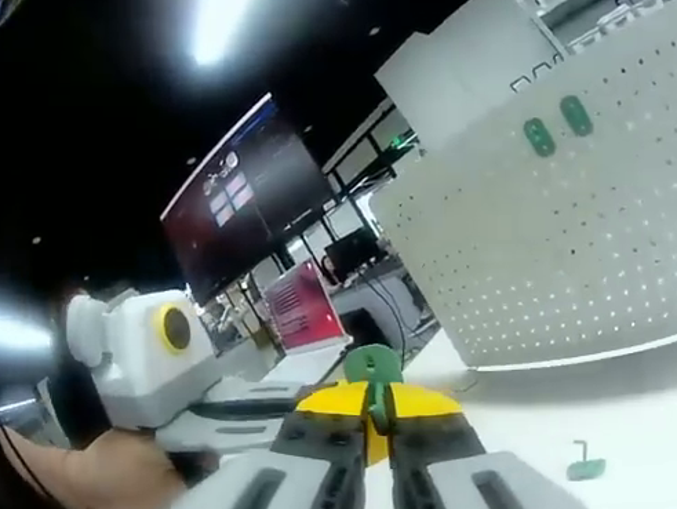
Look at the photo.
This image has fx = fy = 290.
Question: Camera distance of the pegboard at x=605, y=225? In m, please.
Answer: 0.216m

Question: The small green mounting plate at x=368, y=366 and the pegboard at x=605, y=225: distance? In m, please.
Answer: 0.299m

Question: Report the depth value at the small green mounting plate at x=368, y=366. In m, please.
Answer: 0.130m

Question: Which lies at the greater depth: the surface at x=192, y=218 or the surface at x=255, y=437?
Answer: the surface at x=192, y=218

